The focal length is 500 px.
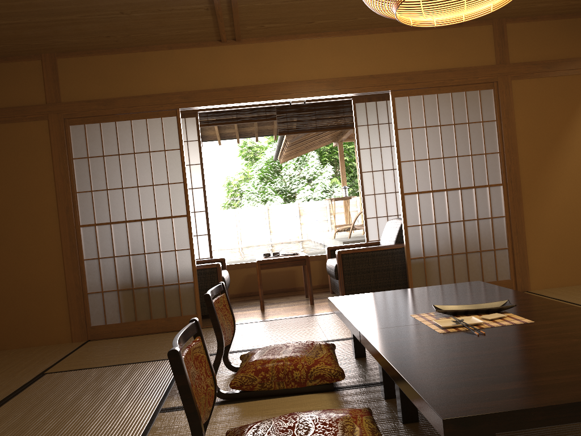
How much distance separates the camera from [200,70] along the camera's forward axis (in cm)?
442

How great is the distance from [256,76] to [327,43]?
698mm

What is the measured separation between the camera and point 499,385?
140 centimetres

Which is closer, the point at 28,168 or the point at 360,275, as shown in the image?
the point at 28,168

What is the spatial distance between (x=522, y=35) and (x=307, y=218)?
8.04 m

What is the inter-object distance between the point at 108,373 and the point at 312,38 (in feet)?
10.5

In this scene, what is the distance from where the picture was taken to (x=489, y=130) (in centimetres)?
826

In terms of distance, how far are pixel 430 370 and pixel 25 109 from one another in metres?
4.10

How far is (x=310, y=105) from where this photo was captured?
6229mm

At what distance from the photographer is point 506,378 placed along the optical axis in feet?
4.74

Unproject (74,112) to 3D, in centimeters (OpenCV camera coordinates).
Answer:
(-187, -100, 434)

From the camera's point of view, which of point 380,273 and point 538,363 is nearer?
point 538,363

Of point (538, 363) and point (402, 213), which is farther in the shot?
point (402, 213)

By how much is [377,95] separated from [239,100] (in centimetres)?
239

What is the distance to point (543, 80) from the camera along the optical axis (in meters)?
4.62

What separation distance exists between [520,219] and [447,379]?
3561mm

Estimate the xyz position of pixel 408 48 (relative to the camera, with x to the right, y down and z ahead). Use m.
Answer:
(1.06, -1.62, 4.53)

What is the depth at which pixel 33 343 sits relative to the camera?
435 centimetres

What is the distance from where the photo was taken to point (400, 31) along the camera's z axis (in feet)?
14.8

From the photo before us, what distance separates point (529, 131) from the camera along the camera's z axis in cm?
462

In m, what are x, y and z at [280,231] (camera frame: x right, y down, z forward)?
(-0.24, 0.09, 12.26)

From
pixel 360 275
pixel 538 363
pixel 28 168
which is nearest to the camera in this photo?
pixel 538 363

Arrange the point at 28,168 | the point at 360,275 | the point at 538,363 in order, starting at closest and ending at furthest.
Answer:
1. the point at 538,363
2. the point at 28,168
3. the point at 360,275
